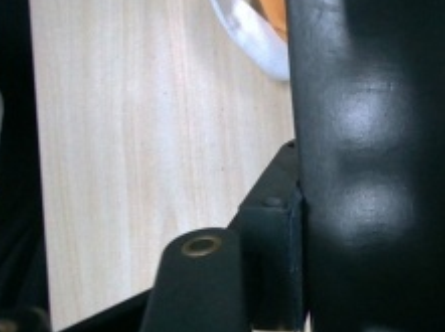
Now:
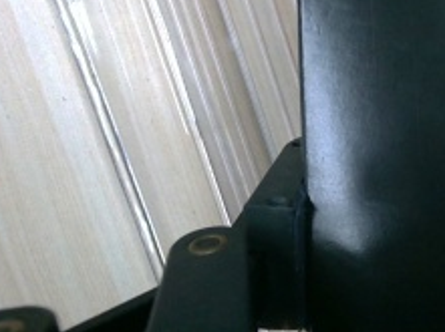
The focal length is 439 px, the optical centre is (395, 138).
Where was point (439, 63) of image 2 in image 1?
moved
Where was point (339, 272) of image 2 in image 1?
moved
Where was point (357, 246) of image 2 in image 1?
moved
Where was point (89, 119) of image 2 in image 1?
hidden
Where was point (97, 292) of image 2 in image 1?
out of view
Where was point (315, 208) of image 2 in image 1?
moved
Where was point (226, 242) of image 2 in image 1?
on the gripper
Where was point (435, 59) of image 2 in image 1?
moved
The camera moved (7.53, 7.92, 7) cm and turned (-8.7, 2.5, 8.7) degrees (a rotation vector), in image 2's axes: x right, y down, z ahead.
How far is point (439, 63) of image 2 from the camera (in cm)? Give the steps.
Match in image 1: it moved, so can't triangulate
Depth by eye ≈ 7.7 cm
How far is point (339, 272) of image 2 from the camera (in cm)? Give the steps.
Match in image 1: it moved, so can't triangulate
Depth by eye ≈ 7.5 cm
